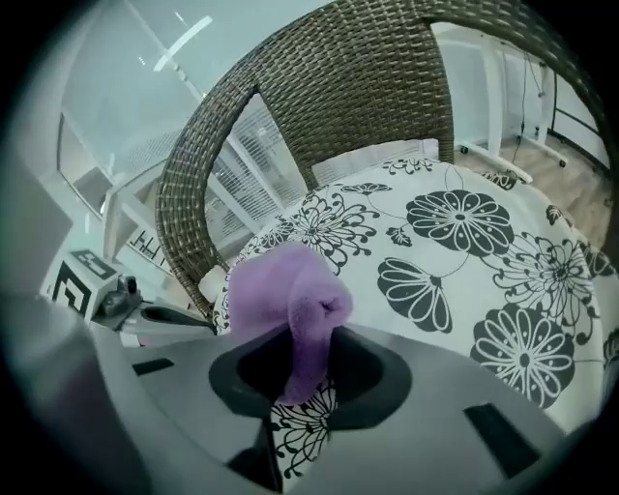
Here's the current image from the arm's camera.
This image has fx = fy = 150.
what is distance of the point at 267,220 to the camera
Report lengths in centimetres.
110.5
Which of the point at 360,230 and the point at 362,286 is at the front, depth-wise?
point at 362,286
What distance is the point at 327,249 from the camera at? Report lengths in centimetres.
15.4
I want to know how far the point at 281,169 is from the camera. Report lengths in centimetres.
88.7
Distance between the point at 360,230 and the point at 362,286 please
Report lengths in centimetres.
6.6
